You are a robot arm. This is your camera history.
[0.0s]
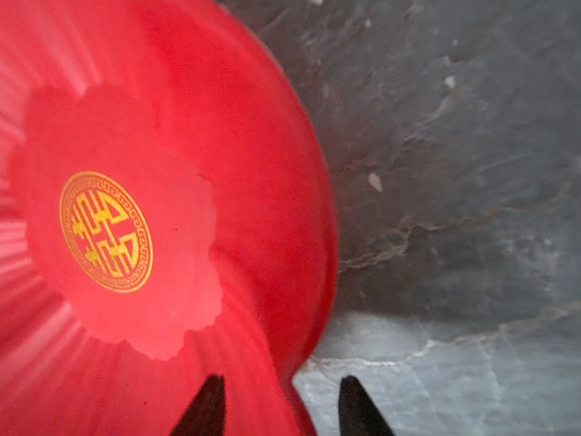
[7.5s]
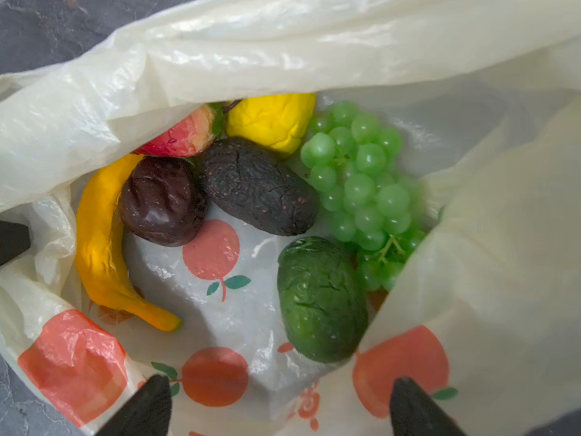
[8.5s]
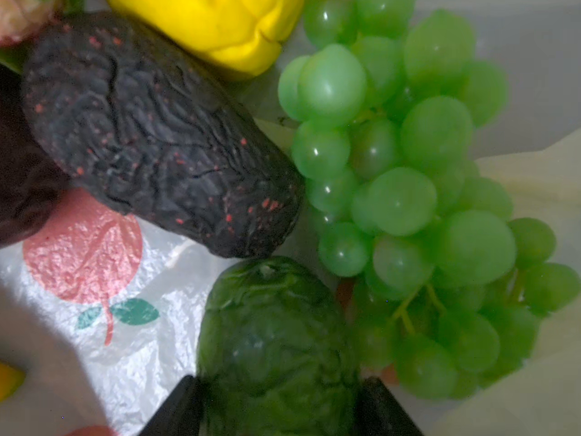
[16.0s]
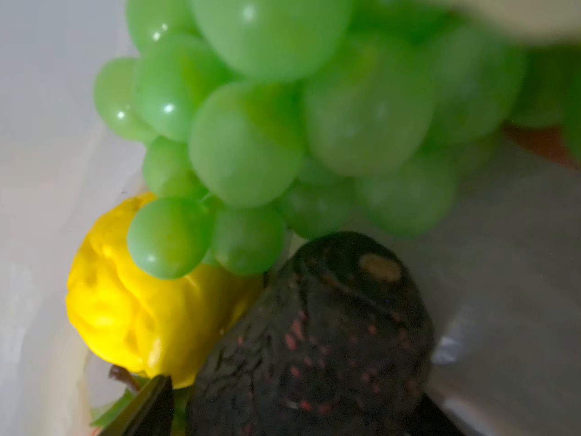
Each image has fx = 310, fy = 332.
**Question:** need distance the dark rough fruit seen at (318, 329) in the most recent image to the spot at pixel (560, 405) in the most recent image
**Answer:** 59 millimeters

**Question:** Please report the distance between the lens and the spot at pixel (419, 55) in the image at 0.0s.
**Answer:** 88 millimeters

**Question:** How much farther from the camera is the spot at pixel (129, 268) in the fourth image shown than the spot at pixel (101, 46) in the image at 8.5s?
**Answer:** 20 millimeters

